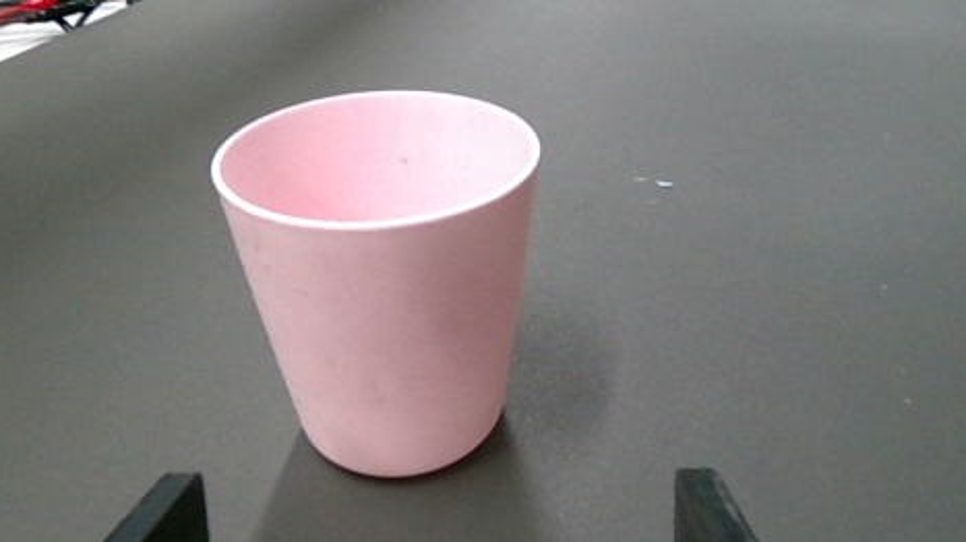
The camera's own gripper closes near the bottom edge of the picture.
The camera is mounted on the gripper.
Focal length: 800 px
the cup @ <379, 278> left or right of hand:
left
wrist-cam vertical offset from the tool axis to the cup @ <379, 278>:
up 5.1 cm
